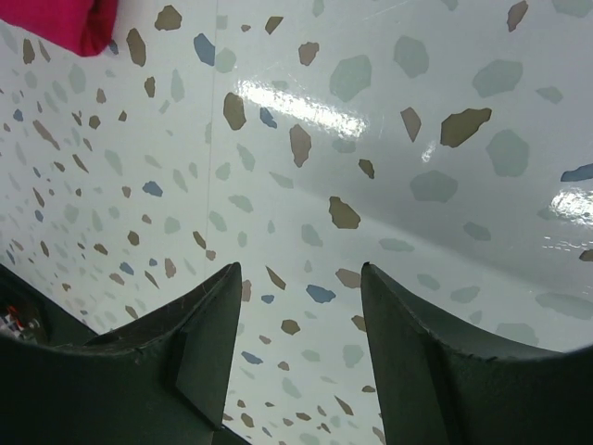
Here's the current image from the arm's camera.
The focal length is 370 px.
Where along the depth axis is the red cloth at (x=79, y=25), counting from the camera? Approx. 17.9 cm.
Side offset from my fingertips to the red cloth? Left: 11.0 cm.
